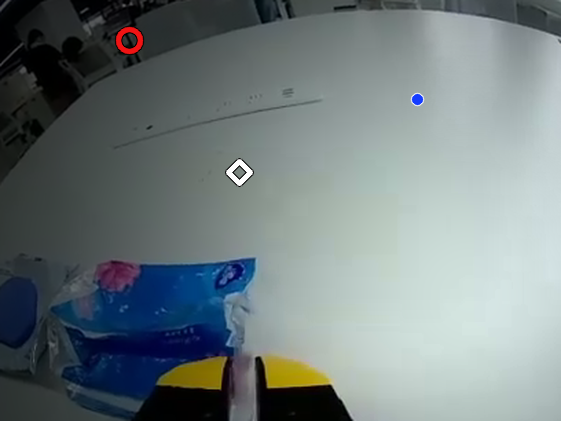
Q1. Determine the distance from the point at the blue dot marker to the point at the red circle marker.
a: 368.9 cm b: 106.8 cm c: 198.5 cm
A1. a

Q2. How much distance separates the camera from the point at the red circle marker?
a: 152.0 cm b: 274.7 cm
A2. b

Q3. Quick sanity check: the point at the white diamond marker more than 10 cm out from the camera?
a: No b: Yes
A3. b

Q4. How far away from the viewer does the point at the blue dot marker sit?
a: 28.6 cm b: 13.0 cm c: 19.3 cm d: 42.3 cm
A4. a

